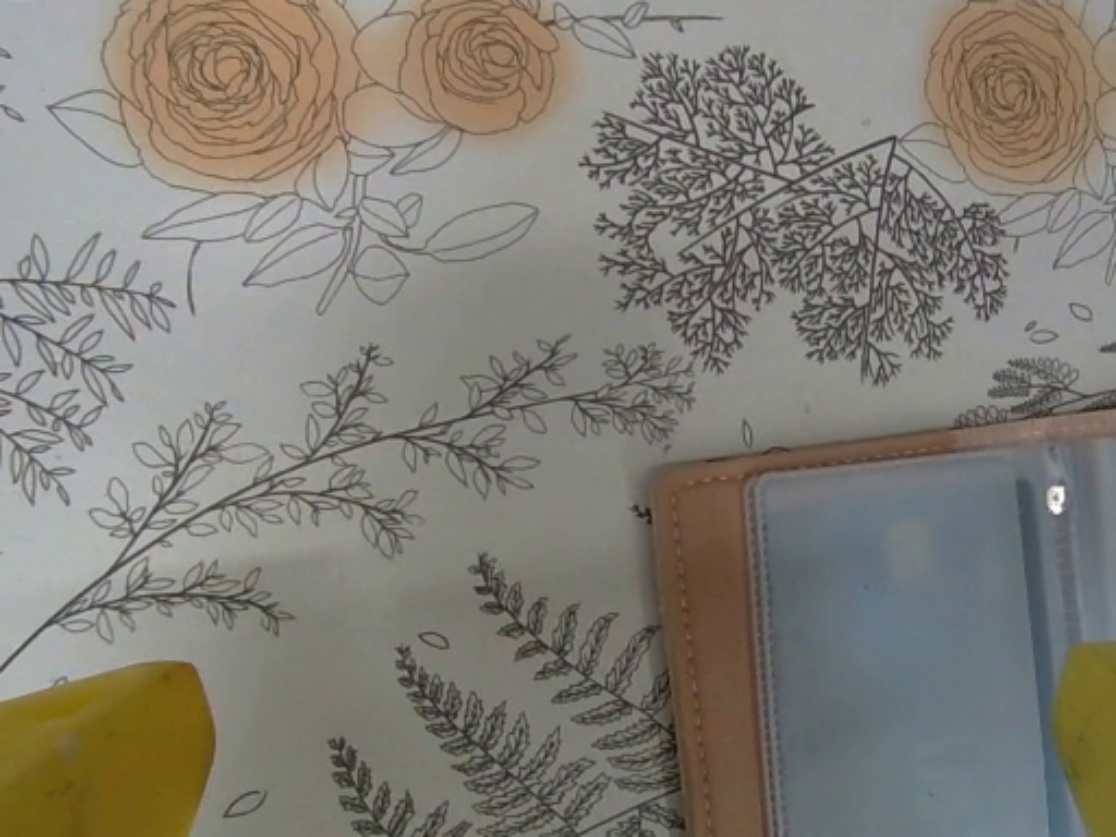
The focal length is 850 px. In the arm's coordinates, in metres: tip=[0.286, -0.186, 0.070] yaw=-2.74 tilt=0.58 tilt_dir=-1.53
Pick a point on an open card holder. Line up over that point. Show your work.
Open card holder: at (890, 687)
Spot straight below the gripper: (557, 610)
Error right in the image ≈ 0.062 m
Error up in the image ≈ -0.018 m
Image right, in the arm's axes = (cos(yaw), sin(yaw)) = (cos(-2.74), sin(-2.74)) = (-0.920, -0.391)
Image up, in the arm's axes = (-sin(yaw), cos(yaw)) = (0.391, -0.920)
Move = error right × image right + error up × image up = 0.062 × (-0.920, -0.391) + (-0.018) × (0.391, -0.920) = (-0.064, -0.008) m
New position = tip + move = (0.286, -0.186) + (-0.064, -0.008) = (0.222, -0.194) m
Length of the move = √((-0.064)² + (-0.008)²) = 0.064 m
Lined up to begin with (within 0.02 m)? 0.064 ≥ 0.02, so no
